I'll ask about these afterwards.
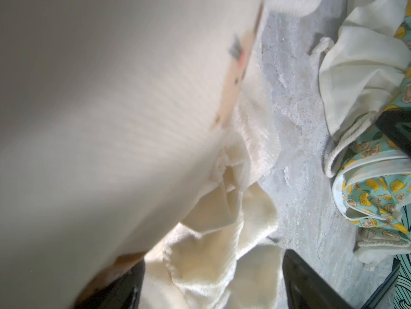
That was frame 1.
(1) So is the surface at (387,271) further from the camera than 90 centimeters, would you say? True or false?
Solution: false
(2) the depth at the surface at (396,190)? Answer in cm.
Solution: roughly 21.4 centimeters
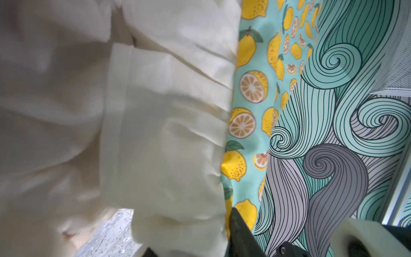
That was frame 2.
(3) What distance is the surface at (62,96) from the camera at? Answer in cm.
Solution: roughly 6.3 centimeters
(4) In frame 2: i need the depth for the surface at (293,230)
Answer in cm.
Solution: roughly 53.4 centimeters
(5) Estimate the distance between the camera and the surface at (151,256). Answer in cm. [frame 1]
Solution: roughly 12.6 centimeters
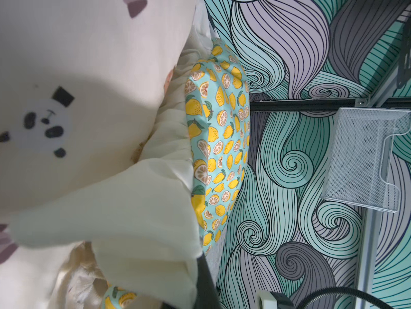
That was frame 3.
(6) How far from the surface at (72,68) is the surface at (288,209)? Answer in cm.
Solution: roughly 72.1 centimeters
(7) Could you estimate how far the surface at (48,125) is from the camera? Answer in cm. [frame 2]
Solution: roughly 6.3 centimeters
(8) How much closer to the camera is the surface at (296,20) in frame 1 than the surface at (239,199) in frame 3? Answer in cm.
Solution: 58.1 centimeters
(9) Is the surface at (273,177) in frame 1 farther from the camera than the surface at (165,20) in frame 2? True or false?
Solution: true
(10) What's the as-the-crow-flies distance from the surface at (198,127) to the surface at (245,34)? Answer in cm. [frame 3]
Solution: roughly 39.8 centimeters
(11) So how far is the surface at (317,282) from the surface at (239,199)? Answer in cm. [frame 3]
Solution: roughly 33.6 centimeters
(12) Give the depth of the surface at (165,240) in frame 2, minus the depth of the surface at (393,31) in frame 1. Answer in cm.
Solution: -13.1 centimeters
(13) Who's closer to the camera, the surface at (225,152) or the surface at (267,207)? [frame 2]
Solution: the surface at (225,152)
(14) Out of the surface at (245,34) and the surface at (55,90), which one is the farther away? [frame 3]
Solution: the surface at (245,34)
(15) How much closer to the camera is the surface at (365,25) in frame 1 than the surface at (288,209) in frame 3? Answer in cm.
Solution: 47.0 centimeters
